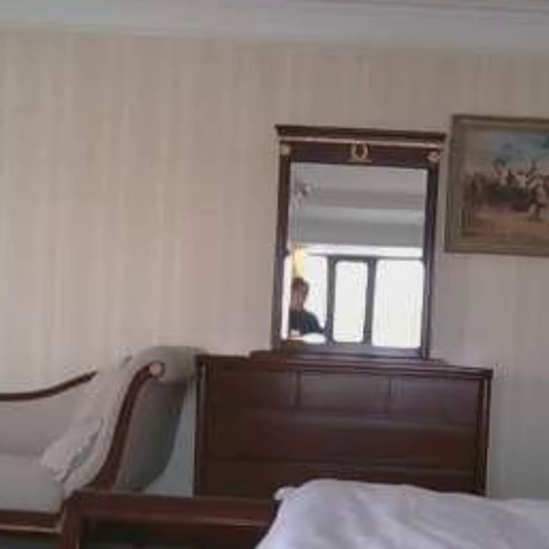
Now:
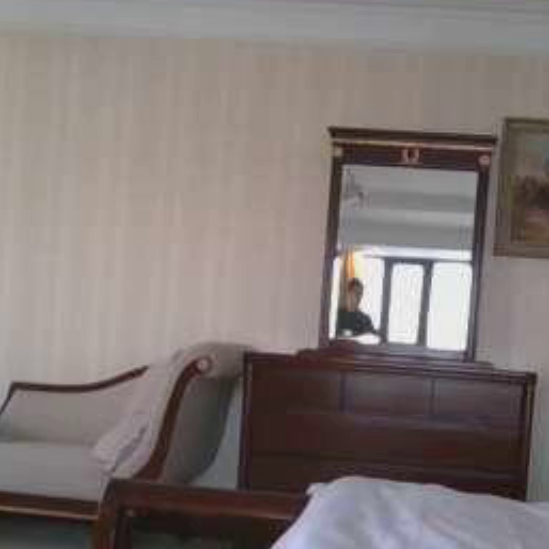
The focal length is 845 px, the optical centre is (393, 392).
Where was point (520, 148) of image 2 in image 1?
[468, 145]
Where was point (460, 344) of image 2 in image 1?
[412, 342]
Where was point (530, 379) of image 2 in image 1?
[486, 375]
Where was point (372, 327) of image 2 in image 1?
[318, 326]
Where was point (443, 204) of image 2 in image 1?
[392, 201]
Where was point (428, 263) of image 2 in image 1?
[372, 261]
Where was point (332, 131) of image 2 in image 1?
[279, 129]
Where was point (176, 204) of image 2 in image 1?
[120, 204]
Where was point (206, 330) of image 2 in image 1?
[155, 333]
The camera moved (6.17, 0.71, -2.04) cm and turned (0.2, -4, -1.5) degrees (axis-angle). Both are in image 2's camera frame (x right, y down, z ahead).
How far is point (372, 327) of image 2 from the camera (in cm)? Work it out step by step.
Same point in image 1: (318, 326)
Lens distortion: small
With the camera's turn undone = (318, 326) rotated by (-0.2, 4, 1.5) degrees = (379, 328)
Shift in x = 379 - 372 = 7 px, too small to triangulate
Estimated depth: about 380.8 cm
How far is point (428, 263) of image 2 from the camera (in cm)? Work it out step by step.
Same point in image 1: (372, 261)
Lens distortion: small
With the camera's turn undone = (372, 261) rotated by (-0.2, 4, 1.5) degrees = (434, 264)
Shift in x = 434 - 428 = 6 px, too small to triangulate
Estimated depth: about 377.7 cm
